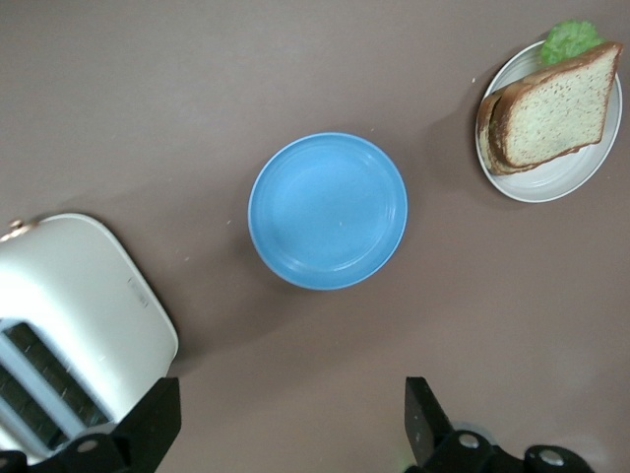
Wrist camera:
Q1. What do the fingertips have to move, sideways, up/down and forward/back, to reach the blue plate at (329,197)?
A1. right by 24mm, then up by 88mm, then forward by 328mm

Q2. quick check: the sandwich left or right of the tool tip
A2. right

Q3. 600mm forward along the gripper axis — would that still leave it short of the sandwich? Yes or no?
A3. no

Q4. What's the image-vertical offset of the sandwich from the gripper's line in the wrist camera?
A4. up by 176mm

